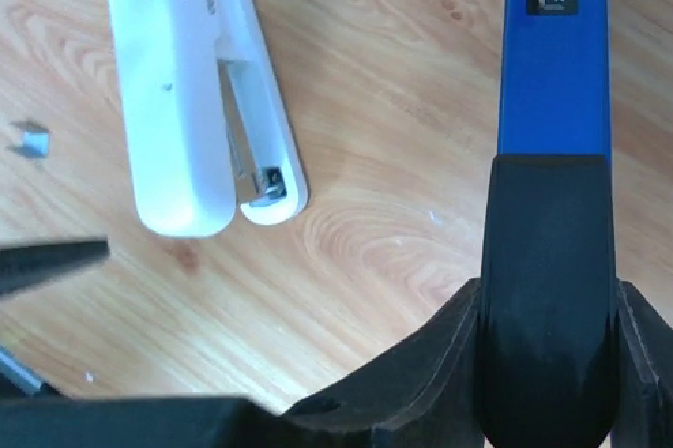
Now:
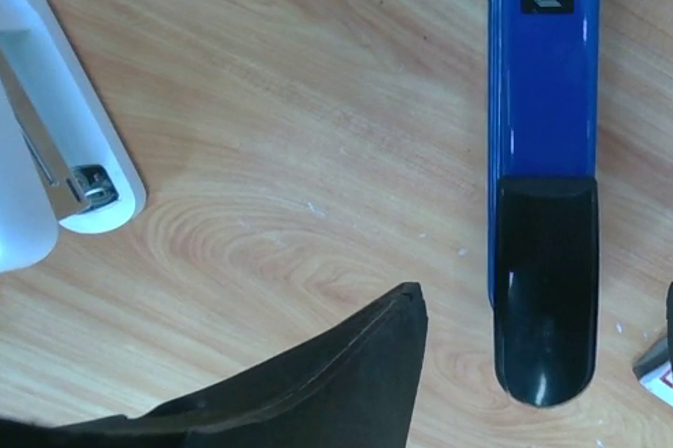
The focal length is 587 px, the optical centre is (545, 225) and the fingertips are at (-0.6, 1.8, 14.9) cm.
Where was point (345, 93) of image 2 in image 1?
[469, 115]
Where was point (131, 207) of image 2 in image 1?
[294, 205]
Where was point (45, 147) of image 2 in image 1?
[243, 150]
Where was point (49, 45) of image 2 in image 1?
[260, 74]
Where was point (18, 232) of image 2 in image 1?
[205, 203]
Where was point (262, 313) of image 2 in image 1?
[381, 311]
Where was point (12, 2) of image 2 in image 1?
[241, 40]
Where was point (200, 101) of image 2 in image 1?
[357, 120]
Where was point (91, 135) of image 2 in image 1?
[276, 144]
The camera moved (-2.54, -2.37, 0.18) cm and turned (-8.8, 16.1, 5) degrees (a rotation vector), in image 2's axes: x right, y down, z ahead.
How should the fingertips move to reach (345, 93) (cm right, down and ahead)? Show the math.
In image 1: (469, 115)
Lens distortion: small
Corrected for the turn = (469, 115) rotated by (8.8, -16.1, -5) degrees = (267, 20)
Parallax in x = 267 - 345 = -78 px
Pixels from centre = 267 - 545 = -278 px
Depth = (focal length * move right - pixels from centre * move ahead) / parallax = (587 * (-2.54) - (-278) * 0.18) / (-78) = (-1490.98 - (-50.04)) / (-78) = -1440.94 / (-78) = 18.5 cm
Right of the camera = (x - centre x) * depth / focal length = (345 - 545) * 18.5 / 587 = -6.3 cm
Down from the camera = (y - centre y) * depth / focal length = (93 - 225) * 18.5 / 587 = -4.2 cm
From the fingertips = (right, down, depth) - fingertips = (-6.3, -4.2, 18.5) - (-0.6, 1.8, 14.9) = (-5.7, -6.0, 3.6) cm
If I closed now, would that point be between the fingertips? no
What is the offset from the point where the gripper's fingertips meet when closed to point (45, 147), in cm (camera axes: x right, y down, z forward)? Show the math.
In image 1: (243, 150)
Lens distortion: small
Corrected for the turn = (243, 150) rotated by (8.8, -16.1, -5) degrees = (-37, 69)
Parallax in x = -37 - 45 = -82 px
Pixels from centre = -37 - 545 = -582 px
Depth = (focal length * move right - pixels from centre * move ahead) / parallax = (587 * (-2.54) - (-582) * 0.18) / (-82) = (-1490.98 - (-104.76)) / (-82) = -1386.22 / (-82) = 16.9 cm
Right of the camera: about -14.6 cm
Down from the camera: about -2.3 cm
From the fingertips = (right, down, depth) - fingertips = (-14.6, -2.3, 16.9) - (-0.6, 1.8, 14.9) = (-14.0, -4.1, 2.0) cm
If I closed now, would that point be between the fingertips? no
